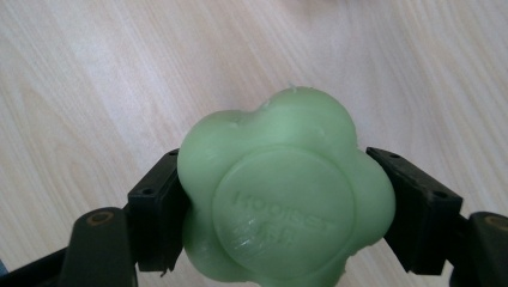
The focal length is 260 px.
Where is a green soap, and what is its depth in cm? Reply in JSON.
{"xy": [291, 196], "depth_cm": 6.4}
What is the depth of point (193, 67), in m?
0.151
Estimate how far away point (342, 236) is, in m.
0.066
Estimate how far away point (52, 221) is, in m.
0.161
